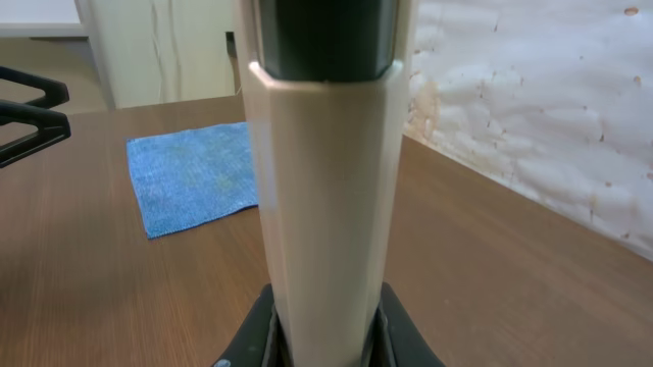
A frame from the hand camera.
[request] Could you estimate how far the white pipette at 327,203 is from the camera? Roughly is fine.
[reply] 0.06 meters.
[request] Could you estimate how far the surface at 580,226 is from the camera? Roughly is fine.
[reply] 0.43 meters.
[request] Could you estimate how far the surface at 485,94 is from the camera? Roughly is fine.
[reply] 0.52 meters.
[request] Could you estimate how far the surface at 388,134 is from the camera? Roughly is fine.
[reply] 0.05 meters.
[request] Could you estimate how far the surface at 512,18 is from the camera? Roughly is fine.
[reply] 0.47 meters.
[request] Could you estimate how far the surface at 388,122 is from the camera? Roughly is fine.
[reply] 0.05 meters.
